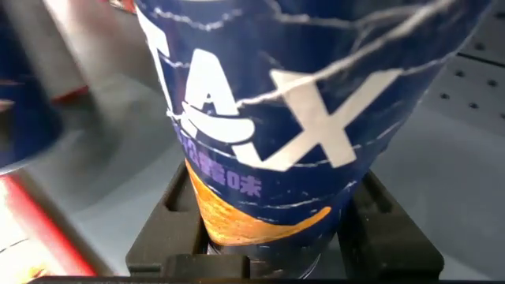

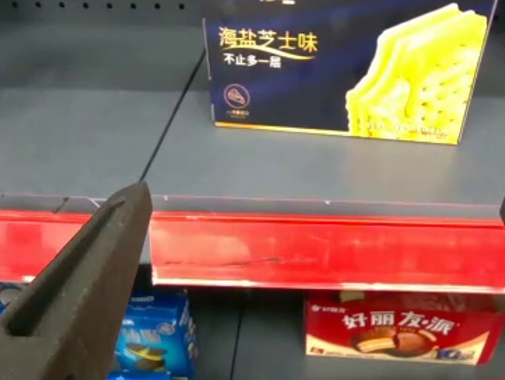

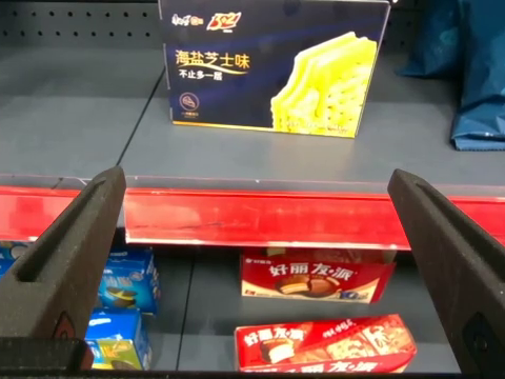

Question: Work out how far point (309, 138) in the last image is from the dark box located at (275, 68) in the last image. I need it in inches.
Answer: 2.7 inches.

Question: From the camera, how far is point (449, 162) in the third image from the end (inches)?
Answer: 9.6 inches.

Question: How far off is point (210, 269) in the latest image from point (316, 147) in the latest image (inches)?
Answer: 17.3 inches.

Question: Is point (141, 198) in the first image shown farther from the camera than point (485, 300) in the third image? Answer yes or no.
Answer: Yes.

